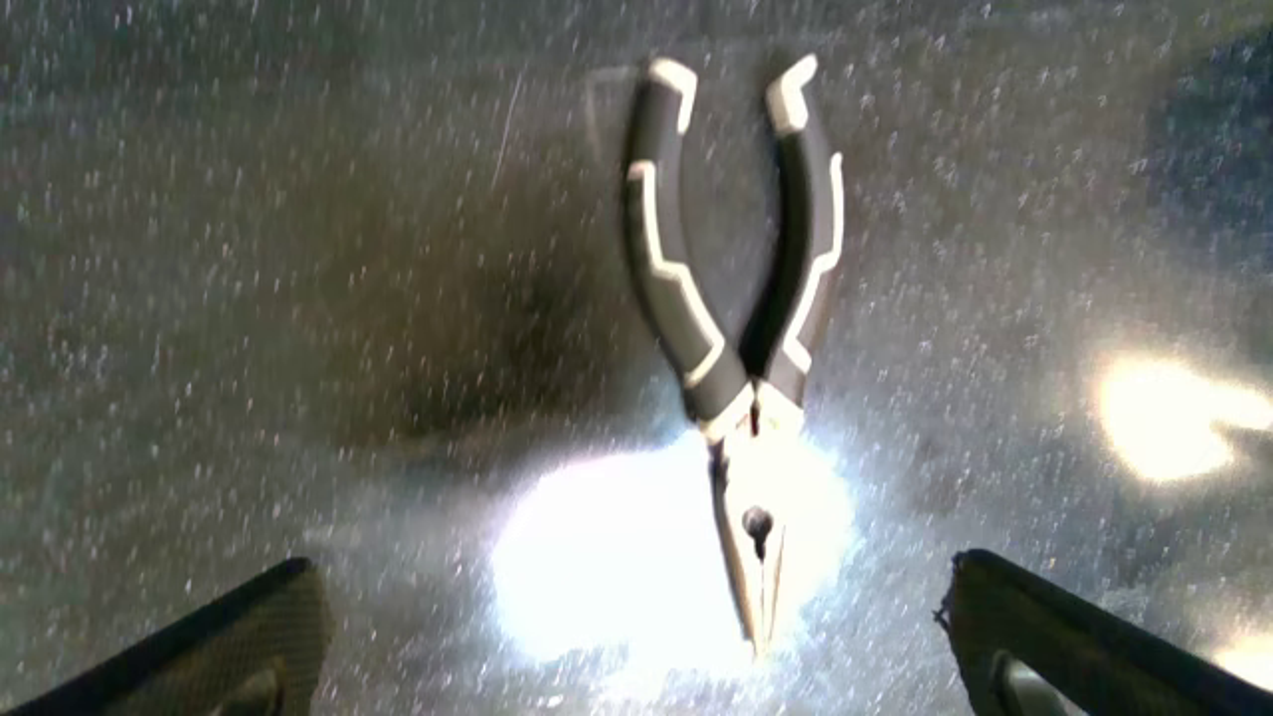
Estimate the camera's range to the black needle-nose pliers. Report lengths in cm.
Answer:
18.0
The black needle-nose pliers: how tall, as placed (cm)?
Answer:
1.5
